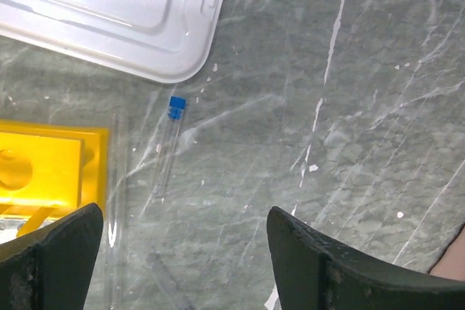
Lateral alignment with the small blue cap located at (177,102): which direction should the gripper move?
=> left
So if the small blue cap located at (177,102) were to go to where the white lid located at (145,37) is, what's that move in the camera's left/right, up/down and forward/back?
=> left 24 millimetres, up 45 millimetres, back 17 millimetres
